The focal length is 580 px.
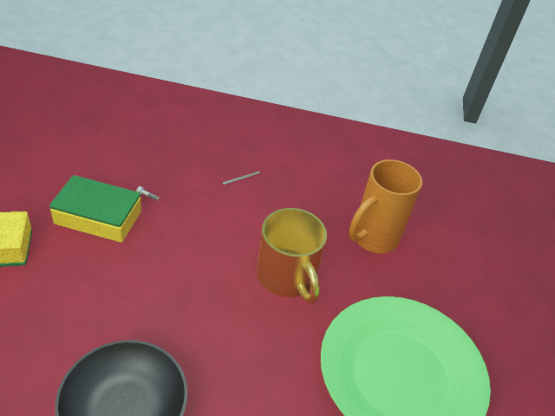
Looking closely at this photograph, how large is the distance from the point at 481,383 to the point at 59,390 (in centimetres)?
46.0

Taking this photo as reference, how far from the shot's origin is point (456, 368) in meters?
0.686

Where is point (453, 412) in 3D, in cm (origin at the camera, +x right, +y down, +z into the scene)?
(19.6, 22.7, 64.5)

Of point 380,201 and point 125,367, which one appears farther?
point 380,201

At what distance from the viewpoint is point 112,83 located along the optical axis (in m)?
1.023

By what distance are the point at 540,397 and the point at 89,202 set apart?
0.609 meters

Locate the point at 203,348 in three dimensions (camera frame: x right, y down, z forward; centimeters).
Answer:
(-8.6, 16.4, 67.7)

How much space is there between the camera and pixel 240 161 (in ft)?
3.004

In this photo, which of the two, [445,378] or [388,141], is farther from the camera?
[388,141]

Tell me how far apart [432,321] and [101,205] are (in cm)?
45.0

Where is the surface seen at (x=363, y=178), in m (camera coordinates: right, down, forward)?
(0.136, -0.047, 0.921)

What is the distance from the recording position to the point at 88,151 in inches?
35.17

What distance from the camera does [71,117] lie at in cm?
94.6

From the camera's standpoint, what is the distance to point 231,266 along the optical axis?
0.767 meters

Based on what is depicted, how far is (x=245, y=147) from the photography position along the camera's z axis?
37.04 inches

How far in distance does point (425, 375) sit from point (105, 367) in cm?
36.4

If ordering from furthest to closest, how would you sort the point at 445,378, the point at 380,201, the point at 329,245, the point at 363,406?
the point at 329,245 > the point at 380,201 > the point at 445,378 > the point at 363,406

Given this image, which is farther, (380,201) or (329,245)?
(329,245)

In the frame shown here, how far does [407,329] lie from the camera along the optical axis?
71.9 cm

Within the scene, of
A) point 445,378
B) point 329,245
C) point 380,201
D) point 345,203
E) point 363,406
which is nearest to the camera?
point 363,406

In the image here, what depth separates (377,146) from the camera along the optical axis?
98.2 cm

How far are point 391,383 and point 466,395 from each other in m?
0.085

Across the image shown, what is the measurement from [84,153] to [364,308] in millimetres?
483
